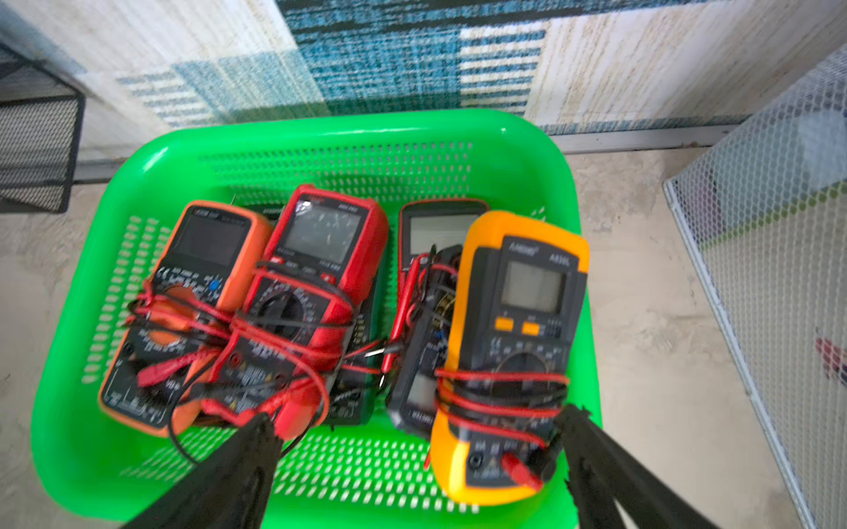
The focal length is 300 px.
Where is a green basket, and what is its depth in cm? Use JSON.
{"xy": [354, 478], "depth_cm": 20.0}
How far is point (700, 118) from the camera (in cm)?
31.8
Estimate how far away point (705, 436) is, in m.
0.239
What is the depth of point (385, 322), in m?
0.272
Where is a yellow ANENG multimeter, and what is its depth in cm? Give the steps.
Position in the image: (525, 259)
Opposite edges: (447, 349), (563, 374)
Span in the image = √((563 - 447)² + (374 - 349)²) = 119 px
Physical span ≈ 6.6 cm
Distance = focal length · physical span / span in the image = 300 · 6.6 / 119 = 16.6 cm
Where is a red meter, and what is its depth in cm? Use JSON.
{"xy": [310, 289], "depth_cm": 20.4}
